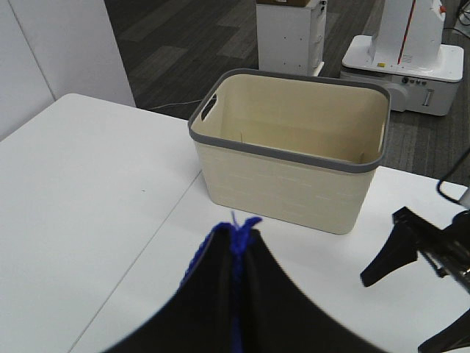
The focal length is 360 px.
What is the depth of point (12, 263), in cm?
74.0
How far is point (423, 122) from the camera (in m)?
2.029
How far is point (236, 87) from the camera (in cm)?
84.3
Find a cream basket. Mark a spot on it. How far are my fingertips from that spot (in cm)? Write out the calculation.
Where the fingertips would meet: at (233, 255), depth: about 12.1 cm
Cream basket: at (279, 187), depth: about 68.8 cm
Ahead = object depth - fingertip depth = 68.8 - 12.1 = 56.7 cm
Right of the fingertips: about 8.7 cm
Down from the fingertips: about 2.0 cm
Total distance = sqrt(ahead^2 + right^2 + down^2) = sqrt(56.7^2 + 8.7^2 + 2.0^2) = 57.4 cm
